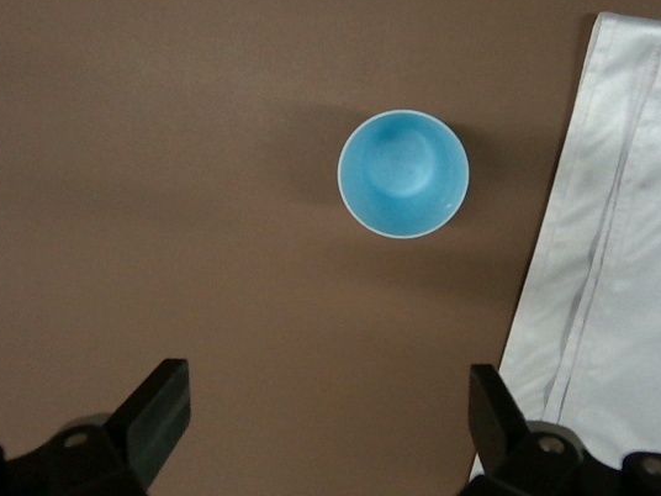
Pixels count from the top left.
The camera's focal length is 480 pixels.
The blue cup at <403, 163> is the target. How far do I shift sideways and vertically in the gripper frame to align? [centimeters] right by 4.3 cm; up by 7.6 cm
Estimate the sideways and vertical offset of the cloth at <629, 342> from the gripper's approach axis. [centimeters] right by 22.3 cm; down by 6.4 cm
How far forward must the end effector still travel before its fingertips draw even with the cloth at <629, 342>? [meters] ~0.206 m
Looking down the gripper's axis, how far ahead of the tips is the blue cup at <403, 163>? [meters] ~0.206 m
